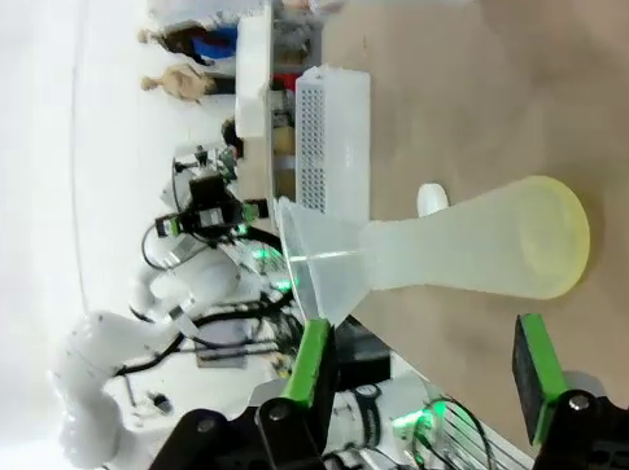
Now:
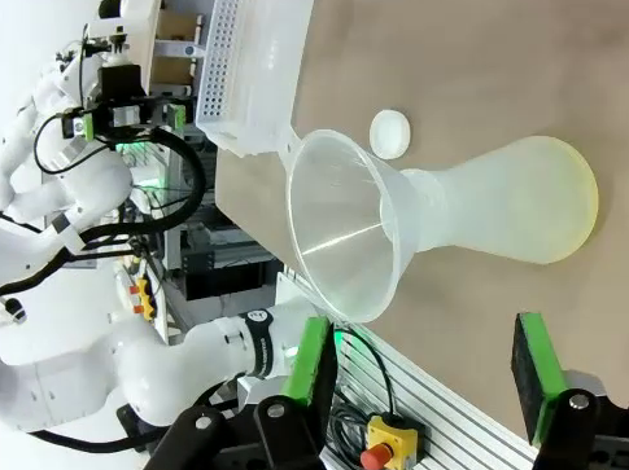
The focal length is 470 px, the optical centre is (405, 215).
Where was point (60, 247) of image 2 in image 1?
[176, 332]
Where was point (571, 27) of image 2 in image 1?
[543, 71]
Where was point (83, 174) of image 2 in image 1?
[191, 269]
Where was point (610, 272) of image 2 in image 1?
[614, 297]
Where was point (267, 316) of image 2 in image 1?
[376, 390]
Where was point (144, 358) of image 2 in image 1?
hidden
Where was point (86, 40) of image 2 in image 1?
[175, 159]
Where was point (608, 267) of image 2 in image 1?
[612, 292]
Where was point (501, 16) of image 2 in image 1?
[493, 78]
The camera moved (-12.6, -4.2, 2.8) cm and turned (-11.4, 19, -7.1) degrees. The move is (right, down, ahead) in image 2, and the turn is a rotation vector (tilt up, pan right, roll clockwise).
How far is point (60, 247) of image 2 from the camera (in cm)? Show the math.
Same point in image 1: (176, 332)
Lens distortion: too large to triangulate
Depth: about 55.2 cm
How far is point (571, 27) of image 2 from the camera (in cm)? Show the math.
Same point in image 1: (543, 71)
Lens distortion: too large to triangulate
Depth: about 35.4 cm
